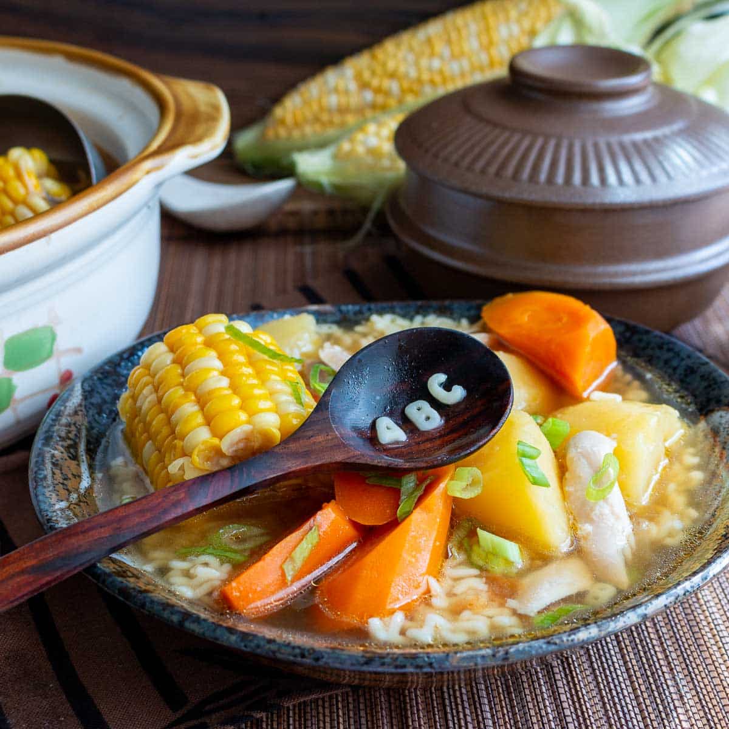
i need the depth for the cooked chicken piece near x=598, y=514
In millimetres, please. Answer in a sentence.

From the viewpoint of this photo, the cooked chicken piece near x=598, y=514 is 368 millimetres away.

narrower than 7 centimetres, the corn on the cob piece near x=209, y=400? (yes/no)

Yes.

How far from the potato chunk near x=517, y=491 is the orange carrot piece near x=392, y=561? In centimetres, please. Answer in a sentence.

The actual distance between the orange carrot piece near x=392, y=561 and the potato chunk near x=517, y=491 is close to 4.4 centimetres.

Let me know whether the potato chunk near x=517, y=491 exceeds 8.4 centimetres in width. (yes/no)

No.

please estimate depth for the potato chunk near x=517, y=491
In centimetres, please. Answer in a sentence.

The camera sees the potato chunk near x=517, y=491 at a depth of 36.5 centimetres.

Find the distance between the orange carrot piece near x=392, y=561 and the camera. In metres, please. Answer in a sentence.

The estimated depth of the orange carrot piece near x=392, y=561 from the camera is 0.347 metres.

